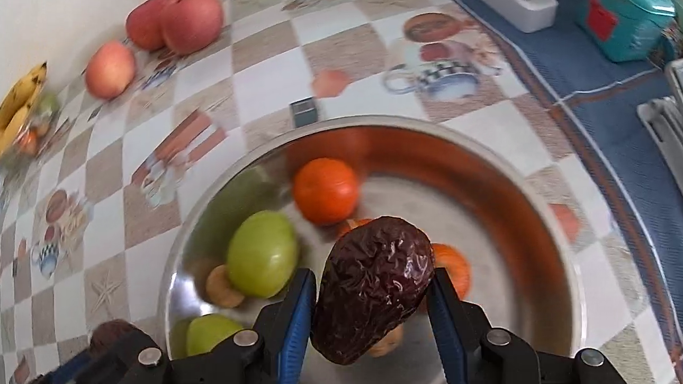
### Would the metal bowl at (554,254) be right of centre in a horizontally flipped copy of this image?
no

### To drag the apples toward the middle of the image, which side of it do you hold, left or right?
right

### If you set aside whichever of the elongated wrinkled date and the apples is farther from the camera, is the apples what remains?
no

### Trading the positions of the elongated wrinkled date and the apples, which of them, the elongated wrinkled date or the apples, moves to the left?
the elongated wrinkled date

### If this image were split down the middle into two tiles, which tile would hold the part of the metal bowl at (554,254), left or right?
right

